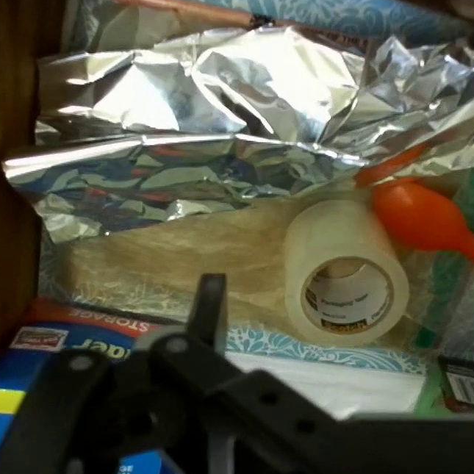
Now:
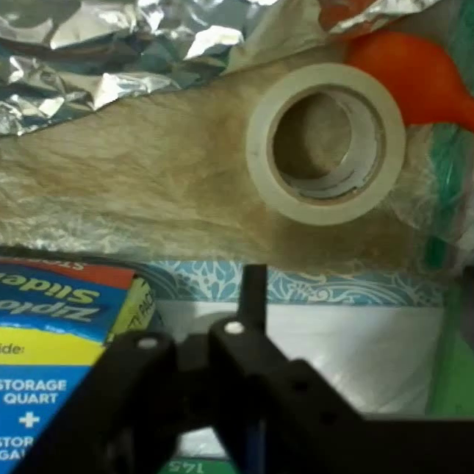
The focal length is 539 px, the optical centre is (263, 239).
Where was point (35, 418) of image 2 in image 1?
hidden
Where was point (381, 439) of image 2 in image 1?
on the gripper
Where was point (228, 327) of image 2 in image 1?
on the gripper
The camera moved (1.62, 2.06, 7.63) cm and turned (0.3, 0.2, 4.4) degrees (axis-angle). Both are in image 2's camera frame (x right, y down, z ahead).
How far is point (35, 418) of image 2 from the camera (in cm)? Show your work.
Same point in image 1: hidden, so can't triangulate
Depth ≈ 19.5 cm
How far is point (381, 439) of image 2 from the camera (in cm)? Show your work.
Same point in image 1: it moves with the camera, so can't triangulate
Depth ≈ 7.9 cm
